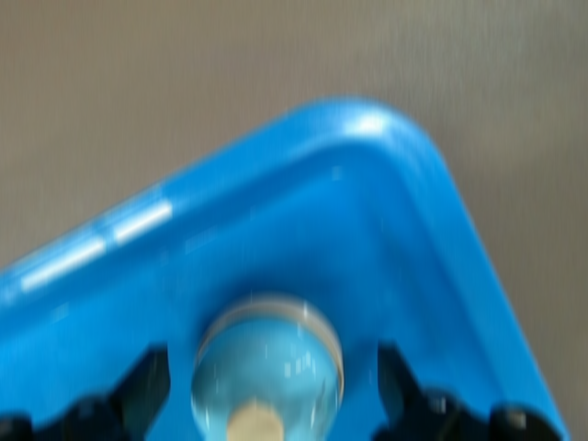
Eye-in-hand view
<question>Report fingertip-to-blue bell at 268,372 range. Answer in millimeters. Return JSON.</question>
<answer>{"estimate_mm": 39}</answer>
